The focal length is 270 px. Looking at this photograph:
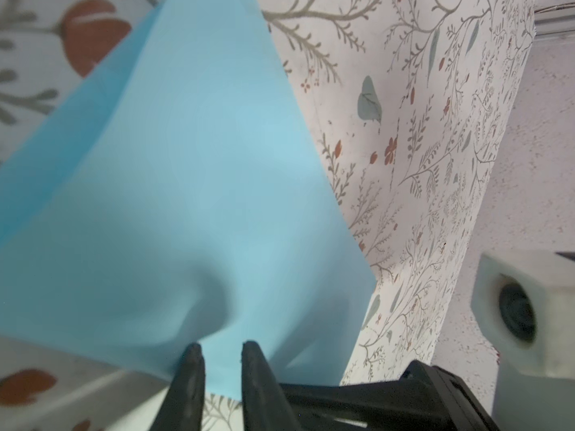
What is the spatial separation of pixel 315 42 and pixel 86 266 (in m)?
0.103

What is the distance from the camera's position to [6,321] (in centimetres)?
4.6

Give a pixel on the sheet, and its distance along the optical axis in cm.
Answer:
(196, 174), 7.4 cm

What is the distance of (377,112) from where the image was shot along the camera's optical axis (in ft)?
0.521

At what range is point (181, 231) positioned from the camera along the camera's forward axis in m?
0.075

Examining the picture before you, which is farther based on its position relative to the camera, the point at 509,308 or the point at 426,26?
the point at 426,26

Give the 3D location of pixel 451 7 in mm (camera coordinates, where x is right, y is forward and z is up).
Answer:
(107, 205, 131)

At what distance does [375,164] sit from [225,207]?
0.116 metres

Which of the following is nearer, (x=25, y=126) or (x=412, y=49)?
(x=25, y=126)

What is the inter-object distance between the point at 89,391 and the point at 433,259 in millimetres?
393

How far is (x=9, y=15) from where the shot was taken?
0.036 m

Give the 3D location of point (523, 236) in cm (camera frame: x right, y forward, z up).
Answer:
(42.1, 61.5, -3.3)

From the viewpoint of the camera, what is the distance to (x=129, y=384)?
7.5 centimetres

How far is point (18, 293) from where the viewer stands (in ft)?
0.151

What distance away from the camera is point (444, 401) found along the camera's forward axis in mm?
142

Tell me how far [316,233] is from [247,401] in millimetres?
80

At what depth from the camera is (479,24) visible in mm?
267

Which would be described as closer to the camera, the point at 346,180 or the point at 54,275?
the point at 54,275
